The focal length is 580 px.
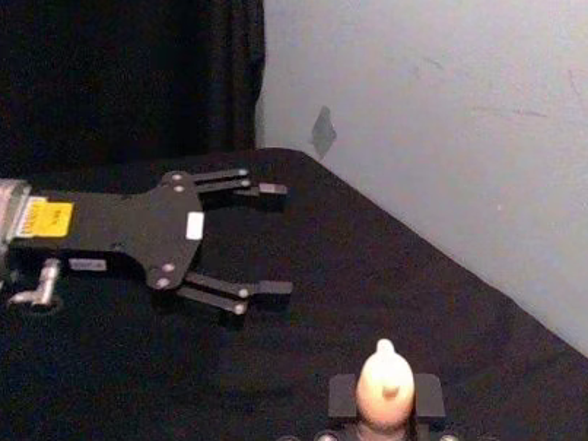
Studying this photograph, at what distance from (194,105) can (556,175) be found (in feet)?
2.170

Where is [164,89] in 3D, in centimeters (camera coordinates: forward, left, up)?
(94.0, 20.4, 20.9)

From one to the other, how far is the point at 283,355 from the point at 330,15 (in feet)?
1.496

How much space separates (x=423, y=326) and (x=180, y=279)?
0.778 feet

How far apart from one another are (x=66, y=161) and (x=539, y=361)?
0.762 m

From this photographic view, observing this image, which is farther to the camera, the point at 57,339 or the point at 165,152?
the point at 165,152

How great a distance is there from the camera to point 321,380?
41.3cm

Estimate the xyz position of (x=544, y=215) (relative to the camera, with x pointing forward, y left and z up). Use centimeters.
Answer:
(46.1, -21.0, 0.4)

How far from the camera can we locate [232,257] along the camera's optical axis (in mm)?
574

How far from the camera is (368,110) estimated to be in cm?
67.7

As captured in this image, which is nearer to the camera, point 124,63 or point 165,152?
point 124,63

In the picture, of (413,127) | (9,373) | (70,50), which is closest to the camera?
(9,373)

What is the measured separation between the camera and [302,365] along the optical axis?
42.8 centimetres

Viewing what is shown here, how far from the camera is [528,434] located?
1.192ft

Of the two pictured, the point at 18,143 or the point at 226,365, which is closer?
the point at 226,365

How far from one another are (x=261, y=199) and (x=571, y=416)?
256mm

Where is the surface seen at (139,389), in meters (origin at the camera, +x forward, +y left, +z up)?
(0.405, 0.104, -0.114)

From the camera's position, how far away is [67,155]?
925mm

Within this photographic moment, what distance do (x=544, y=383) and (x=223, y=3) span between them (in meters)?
0.709

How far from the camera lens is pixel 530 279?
48.7 centimetres

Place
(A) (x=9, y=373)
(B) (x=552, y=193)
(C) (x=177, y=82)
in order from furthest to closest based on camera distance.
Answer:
(C) (x=177, y=82) → (B) (x=552, y=193) → (A) (x=9, y=373)

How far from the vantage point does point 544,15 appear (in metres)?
0.423

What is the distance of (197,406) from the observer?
0.390 metres
